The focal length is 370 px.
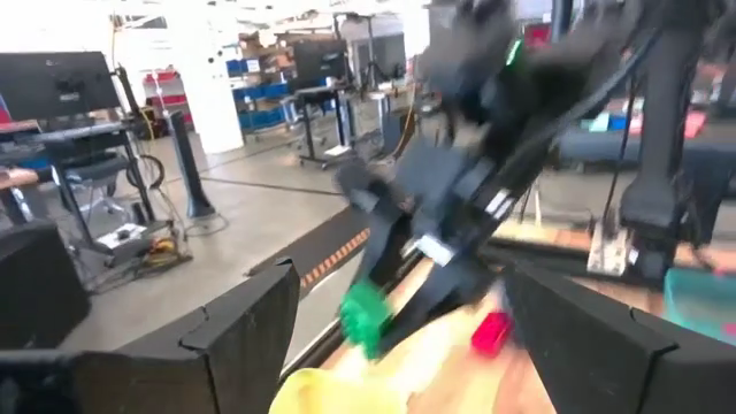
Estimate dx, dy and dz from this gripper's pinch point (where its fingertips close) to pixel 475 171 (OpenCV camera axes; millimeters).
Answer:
(48, -40, 97)

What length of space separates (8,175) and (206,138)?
152.29 inches

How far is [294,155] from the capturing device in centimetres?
549.0

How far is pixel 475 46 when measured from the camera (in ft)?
0.724

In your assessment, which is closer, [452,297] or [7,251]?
[452,297]

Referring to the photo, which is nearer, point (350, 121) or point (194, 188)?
point (194, 188)

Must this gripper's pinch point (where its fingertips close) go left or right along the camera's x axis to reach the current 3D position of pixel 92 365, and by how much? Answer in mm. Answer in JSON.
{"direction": "left", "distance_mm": 38}

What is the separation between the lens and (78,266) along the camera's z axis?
8.833ft

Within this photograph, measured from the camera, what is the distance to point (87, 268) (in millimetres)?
2691

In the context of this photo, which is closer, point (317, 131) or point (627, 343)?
point (627, 343)

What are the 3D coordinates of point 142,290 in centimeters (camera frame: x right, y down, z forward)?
(-151.3, 52.8, 243.7)

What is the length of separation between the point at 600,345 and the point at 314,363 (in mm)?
464

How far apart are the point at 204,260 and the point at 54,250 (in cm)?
88.2

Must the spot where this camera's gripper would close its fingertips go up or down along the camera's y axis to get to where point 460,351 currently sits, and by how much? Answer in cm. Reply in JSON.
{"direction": "down", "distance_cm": 16.7}

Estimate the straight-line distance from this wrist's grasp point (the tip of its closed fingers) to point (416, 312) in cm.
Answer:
14.6

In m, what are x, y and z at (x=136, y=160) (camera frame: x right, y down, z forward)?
(-1.957, -0.416, 3.076)

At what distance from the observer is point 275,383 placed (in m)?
0.089

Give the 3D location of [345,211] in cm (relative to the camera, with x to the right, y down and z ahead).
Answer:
(-23.1, 0.6, 334.8)

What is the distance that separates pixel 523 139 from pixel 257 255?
2667mm

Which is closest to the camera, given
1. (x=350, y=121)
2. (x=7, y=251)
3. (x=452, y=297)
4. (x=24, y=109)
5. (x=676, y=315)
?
(x=452, y=297)

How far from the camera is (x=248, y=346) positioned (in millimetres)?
73

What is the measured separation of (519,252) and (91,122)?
11.014ft

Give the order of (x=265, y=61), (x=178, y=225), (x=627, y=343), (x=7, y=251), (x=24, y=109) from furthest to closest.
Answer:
(x=265, y=61)
(x=178, y=225)
(x=24, y=109)
(x=7, y=251)
(x=627, y=343)

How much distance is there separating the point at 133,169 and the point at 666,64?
3514 millimetres

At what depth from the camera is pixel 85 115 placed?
9.159 ft

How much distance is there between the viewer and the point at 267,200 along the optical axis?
3847 mm

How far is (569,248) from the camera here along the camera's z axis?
66.2 centimetres
